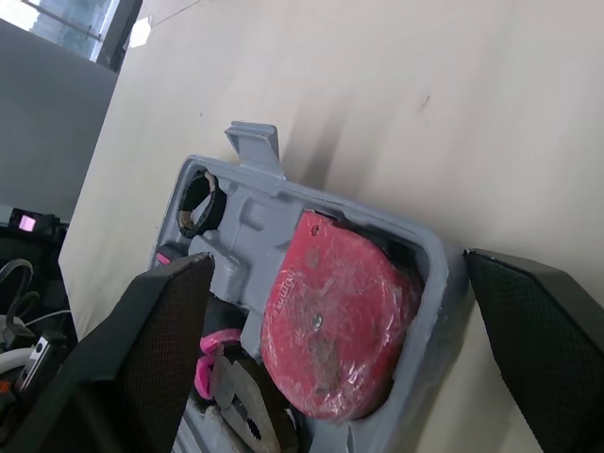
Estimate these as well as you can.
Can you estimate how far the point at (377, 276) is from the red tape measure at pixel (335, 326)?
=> 22 mm
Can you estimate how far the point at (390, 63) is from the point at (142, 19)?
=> 626 mm
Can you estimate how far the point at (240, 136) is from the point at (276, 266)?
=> 60 mm
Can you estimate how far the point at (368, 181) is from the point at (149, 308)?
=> 95 mm
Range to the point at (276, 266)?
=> 160 mm
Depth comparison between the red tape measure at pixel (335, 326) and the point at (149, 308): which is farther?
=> The red tape measure at pixel (335, 326)
